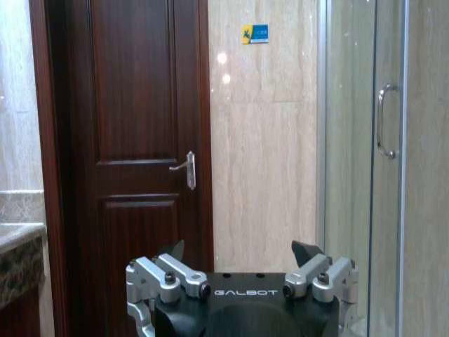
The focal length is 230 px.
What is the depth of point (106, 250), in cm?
121.4
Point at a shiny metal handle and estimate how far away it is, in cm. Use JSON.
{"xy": [390, 154], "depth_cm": 66.2}
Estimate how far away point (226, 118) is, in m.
1.09
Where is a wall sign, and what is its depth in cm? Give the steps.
Location: (255, 34)
Edges: (241, 34), (268, 34)
Size in the image = 268 - 241 = 27 px
Actual size: about 12.6 cm
Distance from the camera = focal length * actual size / size in the image = 230 * 12.6 / 27 = 107.3 cm
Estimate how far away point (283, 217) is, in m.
1.11
